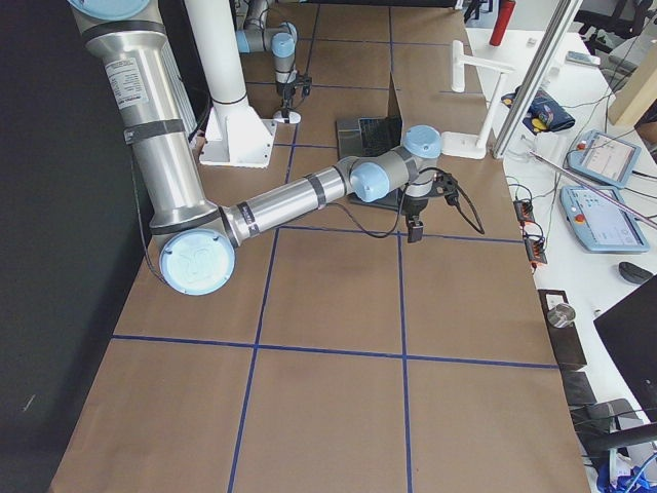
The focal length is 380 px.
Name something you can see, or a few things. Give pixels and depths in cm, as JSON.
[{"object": "red cylinder bottle", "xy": [504, 15], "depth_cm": 200.6}, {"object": "navy space print pouch", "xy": [542, 115], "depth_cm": 173.7}, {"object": "thin metal rod", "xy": [573, 175], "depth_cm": 151.5}, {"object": "black desk mouse", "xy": [629, 271], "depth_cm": 124.8}, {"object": "aluminium frame post", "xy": [556, 35], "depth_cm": 105.5}, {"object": "metal cup", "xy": [563, 314], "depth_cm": 108.8}]
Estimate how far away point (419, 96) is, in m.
1.69
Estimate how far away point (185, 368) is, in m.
0.99
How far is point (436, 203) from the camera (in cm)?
131.4
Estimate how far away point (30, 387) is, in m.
0.88
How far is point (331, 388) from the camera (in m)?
0.96
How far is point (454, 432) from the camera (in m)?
0.90
